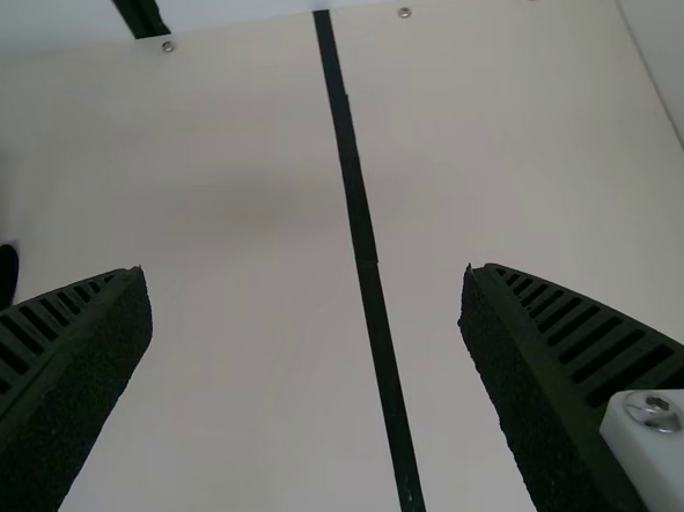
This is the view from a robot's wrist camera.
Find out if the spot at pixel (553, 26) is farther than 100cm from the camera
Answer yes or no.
no

